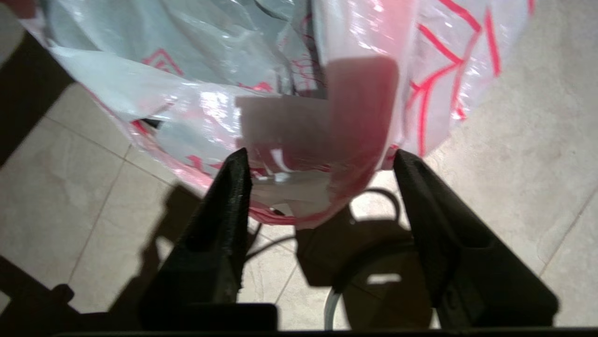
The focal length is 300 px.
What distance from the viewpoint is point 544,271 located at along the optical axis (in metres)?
0.413

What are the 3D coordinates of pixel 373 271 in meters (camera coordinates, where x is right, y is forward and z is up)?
(0.107, 0.436, -0.147)

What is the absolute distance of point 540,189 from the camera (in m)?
0.406

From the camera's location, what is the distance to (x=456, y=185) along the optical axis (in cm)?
41.7

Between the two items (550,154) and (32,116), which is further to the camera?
(32,116)

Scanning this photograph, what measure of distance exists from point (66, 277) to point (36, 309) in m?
0.078

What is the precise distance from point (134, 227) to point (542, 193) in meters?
0.593

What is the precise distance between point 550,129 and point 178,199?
0.531 metres

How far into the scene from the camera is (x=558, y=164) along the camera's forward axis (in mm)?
401

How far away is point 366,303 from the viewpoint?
440 millimetres

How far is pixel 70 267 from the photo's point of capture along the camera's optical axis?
1.587ft

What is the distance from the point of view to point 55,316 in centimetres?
49.3

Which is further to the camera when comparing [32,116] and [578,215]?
[32,116]

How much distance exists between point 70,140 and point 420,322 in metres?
0.596

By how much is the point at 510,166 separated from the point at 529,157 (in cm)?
2.7

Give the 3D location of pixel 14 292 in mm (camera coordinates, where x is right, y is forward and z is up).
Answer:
(-473, 497, -202)

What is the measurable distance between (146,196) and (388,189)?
1.189 ft

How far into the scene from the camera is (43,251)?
48.6 centimetres

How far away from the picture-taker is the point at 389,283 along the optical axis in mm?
435

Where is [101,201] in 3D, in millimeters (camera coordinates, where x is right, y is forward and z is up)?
(-311, 468, -49)
